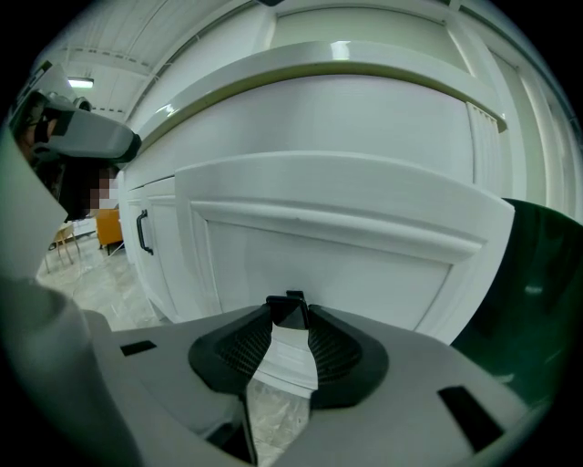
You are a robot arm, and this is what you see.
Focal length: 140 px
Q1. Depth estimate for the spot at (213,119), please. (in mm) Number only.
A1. 648

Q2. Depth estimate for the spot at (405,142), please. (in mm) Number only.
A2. 430

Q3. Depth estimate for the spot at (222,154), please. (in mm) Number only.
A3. 680

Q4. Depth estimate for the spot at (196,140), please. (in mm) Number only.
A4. 727

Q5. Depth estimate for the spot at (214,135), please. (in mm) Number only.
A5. 671

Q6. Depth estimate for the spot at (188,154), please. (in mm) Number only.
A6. 776

